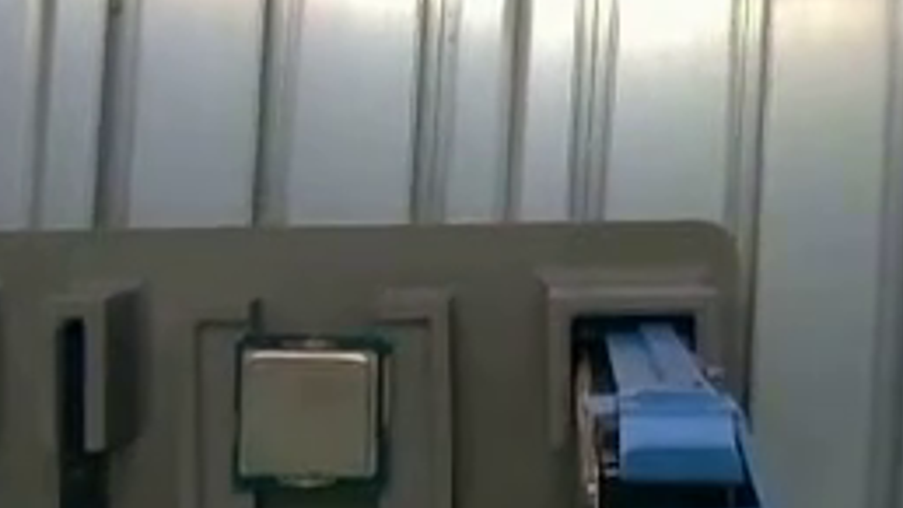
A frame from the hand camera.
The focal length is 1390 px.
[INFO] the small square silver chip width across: 0.033 m
